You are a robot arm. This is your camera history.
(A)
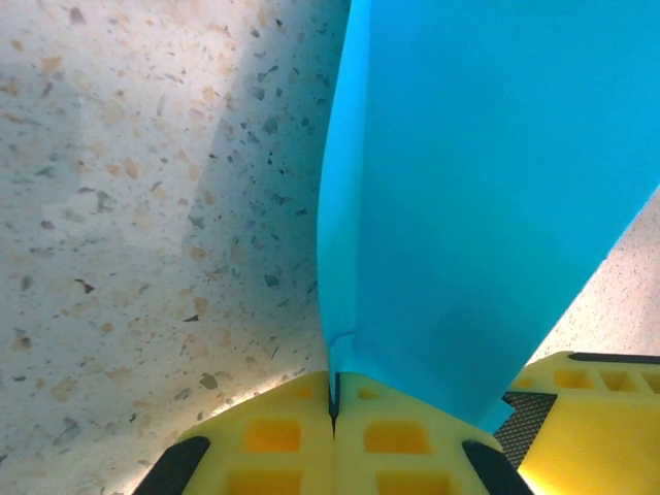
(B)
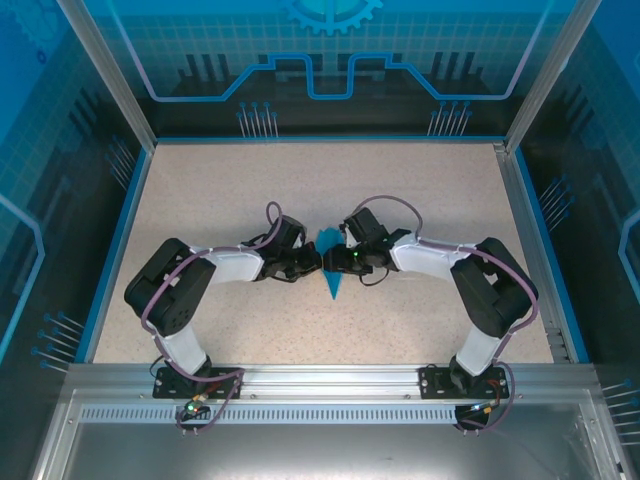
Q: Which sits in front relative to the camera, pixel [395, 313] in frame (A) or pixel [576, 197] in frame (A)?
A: Pixel [576, 197] in frame (A)
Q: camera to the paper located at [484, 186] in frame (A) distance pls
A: 3.5 inches
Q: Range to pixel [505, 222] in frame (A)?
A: 3.4 inches
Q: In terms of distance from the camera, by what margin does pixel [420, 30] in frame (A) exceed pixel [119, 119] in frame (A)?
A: 0.8 inches
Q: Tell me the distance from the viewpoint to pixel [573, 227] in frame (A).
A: 3.2 inches
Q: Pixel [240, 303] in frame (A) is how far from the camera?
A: 3.6 inches
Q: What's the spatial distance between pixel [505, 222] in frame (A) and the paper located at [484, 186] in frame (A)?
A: 0.4 inches
